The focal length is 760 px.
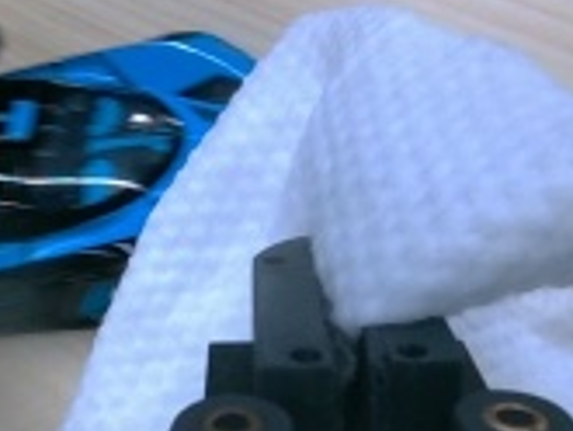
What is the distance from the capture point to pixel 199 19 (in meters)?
0.224

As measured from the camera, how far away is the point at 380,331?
7.5 cm

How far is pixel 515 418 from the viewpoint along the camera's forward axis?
6.5cm

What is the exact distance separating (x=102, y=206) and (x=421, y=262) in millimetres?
90

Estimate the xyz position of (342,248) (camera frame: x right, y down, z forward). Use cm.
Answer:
(0.6, 0.4, 8.5)

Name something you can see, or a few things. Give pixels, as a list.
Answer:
- white wet wipe (428,189)

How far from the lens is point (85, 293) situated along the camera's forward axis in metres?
0.151

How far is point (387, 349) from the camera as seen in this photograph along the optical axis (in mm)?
71

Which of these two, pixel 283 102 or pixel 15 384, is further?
pixel 15 384

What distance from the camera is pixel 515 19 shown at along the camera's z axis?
8.14 inches

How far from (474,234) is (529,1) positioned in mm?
155

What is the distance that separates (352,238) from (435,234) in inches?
0.42

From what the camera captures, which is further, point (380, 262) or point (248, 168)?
point (248, 168)

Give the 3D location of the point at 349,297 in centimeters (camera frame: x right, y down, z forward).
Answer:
(0.7, 0.9, 8.0)

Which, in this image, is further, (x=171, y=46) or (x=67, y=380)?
(x=171, y=46)

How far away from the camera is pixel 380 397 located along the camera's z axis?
6.9 centimetres

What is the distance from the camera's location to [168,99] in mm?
171

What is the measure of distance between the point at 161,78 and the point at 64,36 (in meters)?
0.069
